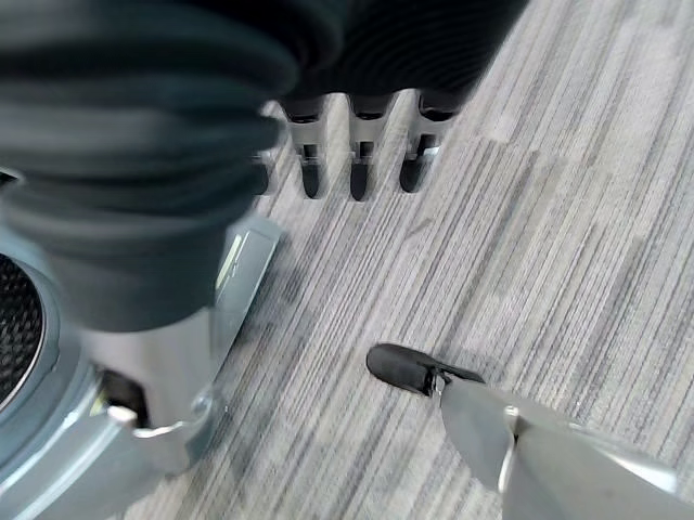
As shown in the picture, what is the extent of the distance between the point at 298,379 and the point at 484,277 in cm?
36.5

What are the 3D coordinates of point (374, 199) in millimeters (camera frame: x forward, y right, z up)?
(635, 82, 142)

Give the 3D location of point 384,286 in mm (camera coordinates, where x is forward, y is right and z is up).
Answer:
(606, 96, -18)

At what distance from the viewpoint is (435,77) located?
71 millimetres

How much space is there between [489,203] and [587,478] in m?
0.570

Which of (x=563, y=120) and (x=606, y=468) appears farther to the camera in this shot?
(x=563, y=120)

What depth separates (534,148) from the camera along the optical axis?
59.7 centimetres

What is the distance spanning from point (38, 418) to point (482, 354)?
1.918 ft

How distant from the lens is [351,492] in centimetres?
56.5

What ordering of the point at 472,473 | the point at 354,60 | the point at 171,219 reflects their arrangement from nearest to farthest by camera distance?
the point at 354,60, the point at 171,219, the point at 472,473

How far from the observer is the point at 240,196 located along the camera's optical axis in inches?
3.35

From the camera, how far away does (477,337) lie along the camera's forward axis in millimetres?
564

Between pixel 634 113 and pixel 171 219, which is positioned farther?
pixel 634 113

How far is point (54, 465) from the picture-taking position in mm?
363

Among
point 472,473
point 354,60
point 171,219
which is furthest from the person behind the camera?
point 472,473

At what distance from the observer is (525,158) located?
0.597 m

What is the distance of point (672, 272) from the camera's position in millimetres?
522

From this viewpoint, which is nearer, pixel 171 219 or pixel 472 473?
pixel 171 219

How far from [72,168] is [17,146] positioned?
13mm

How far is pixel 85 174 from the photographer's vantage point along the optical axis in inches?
3.42

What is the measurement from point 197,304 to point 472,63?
5.48 inches

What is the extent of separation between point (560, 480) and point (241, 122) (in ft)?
0.416

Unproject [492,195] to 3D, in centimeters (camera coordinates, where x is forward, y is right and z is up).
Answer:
(59.7, 28.3, 14.1)
